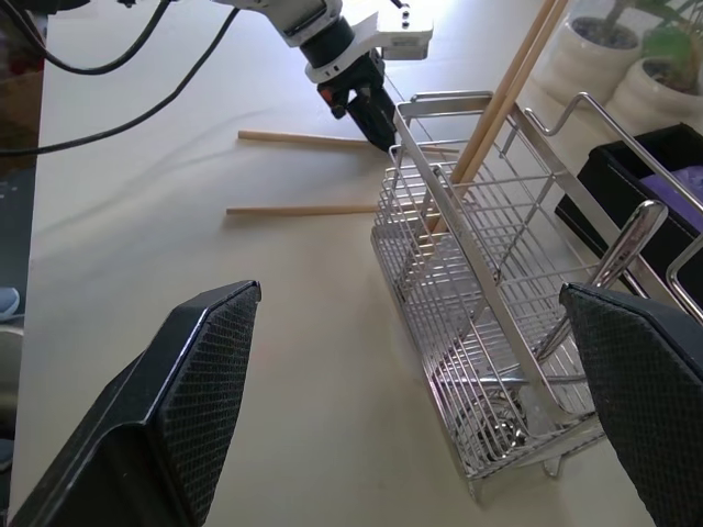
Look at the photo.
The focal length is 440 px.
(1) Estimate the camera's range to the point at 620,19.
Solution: 19.8 inches.
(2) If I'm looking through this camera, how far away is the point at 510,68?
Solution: 11.1 inches.
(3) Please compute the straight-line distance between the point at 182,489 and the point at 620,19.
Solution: 25.3 inches.
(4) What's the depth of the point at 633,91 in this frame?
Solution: 19.5 inches.
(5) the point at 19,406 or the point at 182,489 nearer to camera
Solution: The point at 182,489.
